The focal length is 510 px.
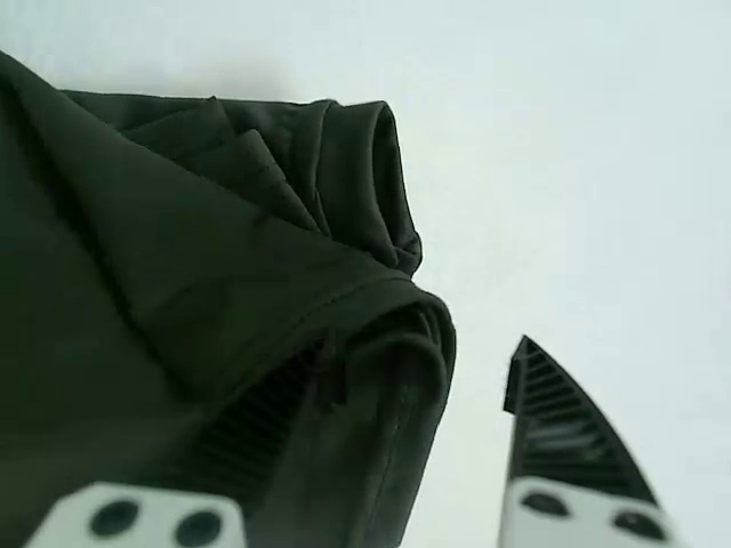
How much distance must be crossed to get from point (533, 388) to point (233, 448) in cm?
5.9

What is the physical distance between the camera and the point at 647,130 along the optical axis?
0.961 ft

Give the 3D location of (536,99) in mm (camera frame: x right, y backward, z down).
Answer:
(83, -269, -91)

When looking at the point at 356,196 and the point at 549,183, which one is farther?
the point at 549,183

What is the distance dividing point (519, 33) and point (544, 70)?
0.023 meters

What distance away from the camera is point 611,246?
282 mm

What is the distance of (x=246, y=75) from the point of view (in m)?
0.220

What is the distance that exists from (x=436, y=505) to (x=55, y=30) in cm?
25.6

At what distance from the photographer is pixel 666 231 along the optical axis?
29.5 centimetres

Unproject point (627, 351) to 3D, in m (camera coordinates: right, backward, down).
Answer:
(0.138, -0.284, 0.042)

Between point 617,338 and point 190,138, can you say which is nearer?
point 190,138

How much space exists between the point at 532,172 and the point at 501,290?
0.064m

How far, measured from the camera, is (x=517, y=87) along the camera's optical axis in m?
0.265

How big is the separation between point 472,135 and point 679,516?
9.62 inches

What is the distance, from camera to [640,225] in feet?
0.947

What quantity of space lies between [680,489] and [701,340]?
86 millimetres

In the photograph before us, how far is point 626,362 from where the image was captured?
283mm

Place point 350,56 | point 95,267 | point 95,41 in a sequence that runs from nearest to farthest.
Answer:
point 95,267 < point 95,41 < point 350,56

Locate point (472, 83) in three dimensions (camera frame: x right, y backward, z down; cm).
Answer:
(4.7, -25.6, -9.5)

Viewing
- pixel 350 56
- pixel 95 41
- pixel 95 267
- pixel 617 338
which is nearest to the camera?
pixel 95 267

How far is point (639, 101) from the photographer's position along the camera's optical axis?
0.292 m

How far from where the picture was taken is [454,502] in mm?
245

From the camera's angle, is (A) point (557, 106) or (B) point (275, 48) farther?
(A) point (557, 106)
